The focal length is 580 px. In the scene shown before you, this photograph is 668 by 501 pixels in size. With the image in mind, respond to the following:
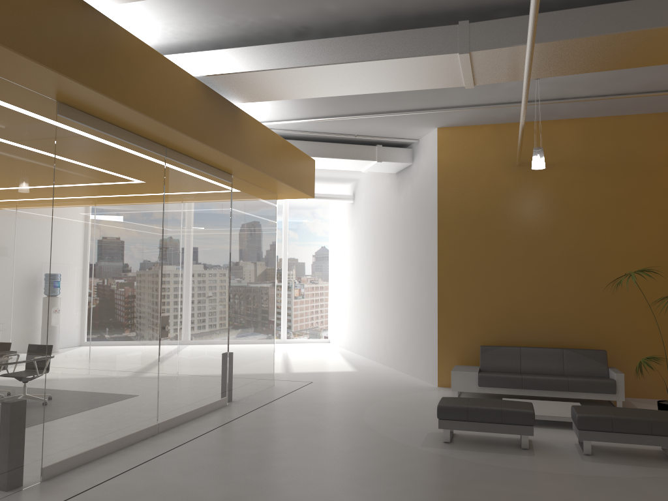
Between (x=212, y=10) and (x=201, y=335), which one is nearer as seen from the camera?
(x=212, y=10)

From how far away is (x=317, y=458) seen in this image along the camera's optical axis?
5.66m

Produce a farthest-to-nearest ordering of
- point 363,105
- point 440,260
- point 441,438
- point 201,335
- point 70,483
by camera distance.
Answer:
point 440,260
point 363,105
point 201,335
point 441,438
point 70,483

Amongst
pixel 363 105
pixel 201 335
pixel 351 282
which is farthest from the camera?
pixel 351 282

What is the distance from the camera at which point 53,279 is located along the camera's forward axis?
5.05 m

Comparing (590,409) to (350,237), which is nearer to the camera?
(590,409)

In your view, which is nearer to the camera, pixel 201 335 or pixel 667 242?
pixel 201 335

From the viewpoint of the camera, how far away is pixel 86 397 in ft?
17.8

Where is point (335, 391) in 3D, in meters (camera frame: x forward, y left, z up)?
(9.33, -0.03, -2.28)

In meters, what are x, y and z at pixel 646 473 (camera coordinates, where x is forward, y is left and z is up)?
(5.29, -2.86, -2.04)

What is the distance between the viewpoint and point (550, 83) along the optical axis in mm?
7960

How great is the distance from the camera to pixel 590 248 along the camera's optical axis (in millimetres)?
9348

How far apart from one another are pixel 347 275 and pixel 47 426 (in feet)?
37.1

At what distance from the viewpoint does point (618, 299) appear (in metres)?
9.18

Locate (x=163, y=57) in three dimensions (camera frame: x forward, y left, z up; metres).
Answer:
(5.82, 1.72, 1.95)

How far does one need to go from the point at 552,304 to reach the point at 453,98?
371cm

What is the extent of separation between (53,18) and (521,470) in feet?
18.0

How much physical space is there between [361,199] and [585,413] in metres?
9.51

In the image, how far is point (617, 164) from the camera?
932 cm

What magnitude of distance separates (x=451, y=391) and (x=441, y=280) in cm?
200

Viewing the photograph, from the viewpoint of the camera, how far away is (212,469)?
5.28 meters

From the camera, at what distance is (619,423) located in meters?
5.74

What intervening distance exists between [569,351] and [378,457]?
4.62 metres
